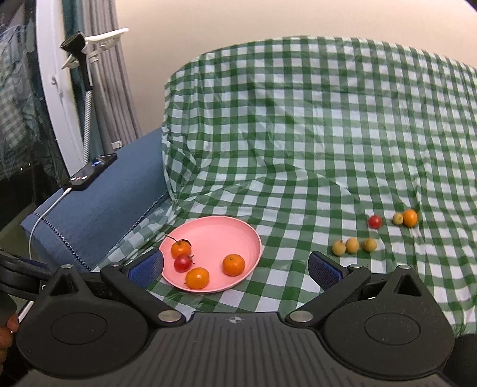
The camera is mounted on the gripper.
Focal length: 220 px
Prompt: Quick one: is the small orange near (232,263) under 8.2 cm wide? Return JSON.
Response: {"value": true}

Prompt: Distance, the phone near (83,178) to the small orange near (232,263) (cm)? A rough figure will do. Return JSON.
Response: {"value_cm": 36}

